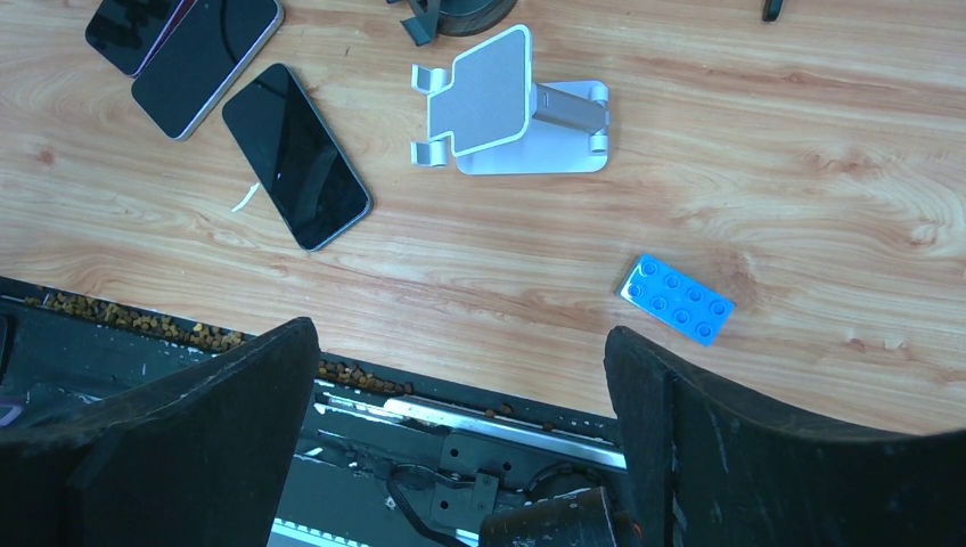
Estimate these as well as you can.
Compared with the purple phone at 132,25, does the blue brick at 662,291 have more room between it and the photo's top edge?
yes
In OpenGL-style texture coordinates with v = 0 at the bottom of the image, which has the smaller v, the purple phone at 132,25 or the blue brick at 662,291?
the blue brick
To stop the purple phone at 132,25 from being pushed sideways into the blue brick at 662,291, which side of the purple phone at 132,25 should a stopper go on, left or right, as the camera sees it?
right
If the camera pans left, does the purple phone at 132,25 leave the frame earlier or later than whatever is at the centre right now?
later
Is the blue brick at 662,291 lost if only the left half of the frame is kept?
yes
